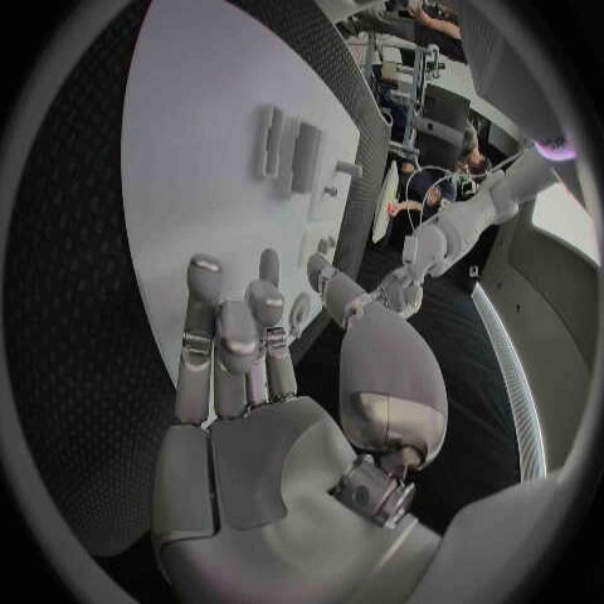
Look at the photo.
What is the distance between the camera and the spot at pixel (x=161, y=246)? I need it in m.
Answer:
The camera is 0.10 m from the spot at pixel (x=161, y=246).
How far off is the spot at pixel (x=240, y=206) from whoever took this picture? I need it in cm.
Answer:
Approximately 14 cm.
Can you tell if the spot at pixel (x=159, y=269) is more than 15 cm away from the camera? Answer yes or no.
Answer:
No.
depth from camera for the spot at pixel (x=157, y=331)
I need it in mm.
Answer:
The camera is 115 mm from the spot at pixel (x=157, y=331).
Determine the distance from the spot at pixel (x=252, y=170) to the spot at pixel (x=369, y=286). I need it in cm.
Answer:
Roughly 169 cm in a straight line.
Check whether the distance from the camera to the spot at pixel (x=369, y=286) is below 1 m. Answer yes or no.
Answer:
No.
